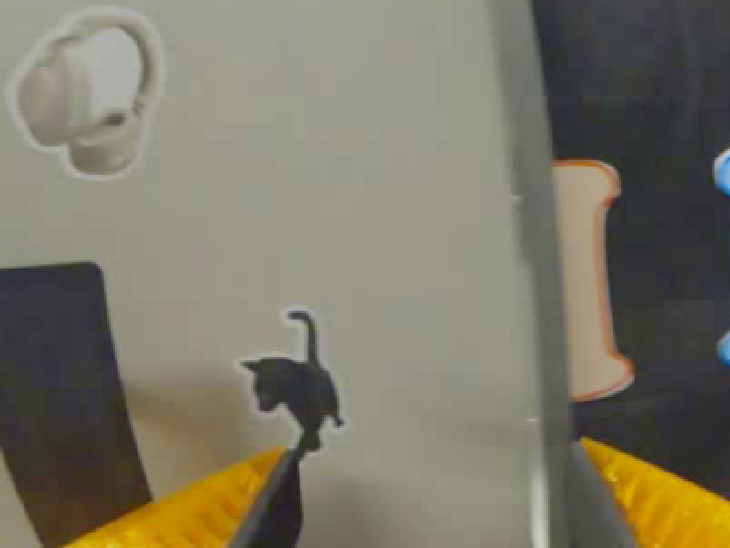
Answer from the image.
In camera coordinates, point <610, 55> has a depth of 0.58 meters.
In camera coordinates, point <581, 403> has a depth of 0.68 meters.
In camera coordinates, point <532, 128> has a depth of 0.24 meters.
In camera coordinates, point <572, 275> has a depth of 0.65 meters.
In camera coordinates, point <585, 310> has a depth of 0.66 meters.
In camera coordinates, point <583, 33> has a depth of 0.58 meters.
